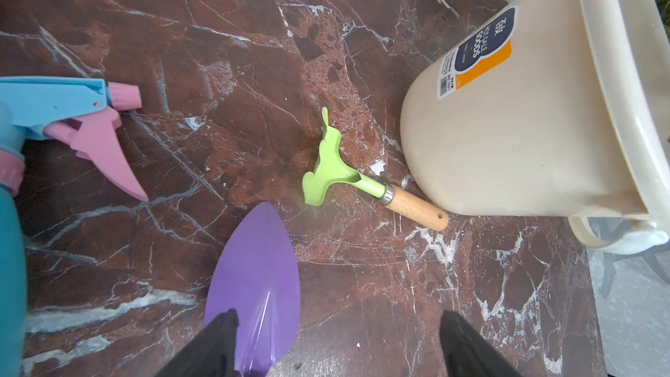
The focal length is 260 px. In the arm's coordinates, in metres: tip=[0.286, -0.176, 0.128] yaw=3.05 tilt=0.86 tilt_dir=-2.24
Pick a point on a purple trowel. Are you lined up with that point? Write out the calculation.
Purple trowel: at (255, 284)
Going straight down, the gripper lands at: (262, 288)
Offset right in the picture ≈ -0.005 m
Offset up in the picture ≈ 0.002 m
Picture right, in the arm's axes = (cos(yaw), sin(yaw)) = (cos(3.05), sin(3.05)) = (-0.996, 0.091)
Picture up, in the arm's axes = (-sin(yaw), cos(yaw)) = (-0.091, -0.996)
Move = offset right · picture right + offset up · picture up = -0.005 · (-0.996, 0.091) + 0.002 · (-0.091, -0.996) = (0.005, -0.002) m
Goal = tip + move = (0.286, -0.176) + (0.005, -0.002) = (0.291, -0.178) m
Distance to move = √(0.005² + (-0.002)²) = 0.005 m
Lined up (within 0.02 m)? 0.005 < 0.02, so yes
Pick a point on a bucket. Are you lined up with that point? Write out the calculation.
Bucket: at (539, 118)
Going straight down, the gripper lands at: (262, 288)
Offset right in the picture ≈ 0.139 m
Offset up in the picture ≈ 0.099 m
Picture right, in the arm's axes = (cos(yaw), sin(yaw)) = (cos(3.05), sin(3.05)) = (-0.996, 0.091)
Picture up, in the arm's axes = (-sin(yaw), cos(yaw)) = (-0.091, -0.996)
Move = offset right · picture right + offset up · picture up = 0.139 · (-0.996, 0.091) + 0.099 · (-0.091, -0.996) = (-0.147, -0.086) m
Goal = tip + move = (0.286, -0.176) + (-0.147, -0.086) = (0.139, -0.262) m
Distance to move = √((-0.147)² + (-0.086)²) = 0.170 m
Lined up (within 0.02 m)? 0.170 ≥ 0.02, so no
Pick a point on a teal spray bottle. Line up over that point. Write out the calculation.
Teal spray bottle: at (88, 99)
Going straight down, the gripper lands at: (262, 288)
Offset right in the picture ≈ -0.103 m
Offset up in the picture ≈ 0.102 m
Picture right, in the arm's axes = (cos(yaw), sin(yaw)) = (cos(3.05), sin(3.05)) = (-0.996, 0.091)
Picture up, in the arm's axes = (-sin(yaw), cos(yaw)) = (-0.091, -0.996)
Move = offset right · picture right + offset up · picture up = -0.103 · (-0.996, 0.091) + 0.102 · (-0.091, -0.996) = (0.093, -0.111) m
Goal = tip + move = (0.286, -0.176) + (0.093, -0.111) = (0.379, -0.287) m
Distance to move = √(0.093² + (-0.111)²) = 0.145 m
Lined up before the move (within 0.02 m)? 0.145 ≥ 0.02, so no
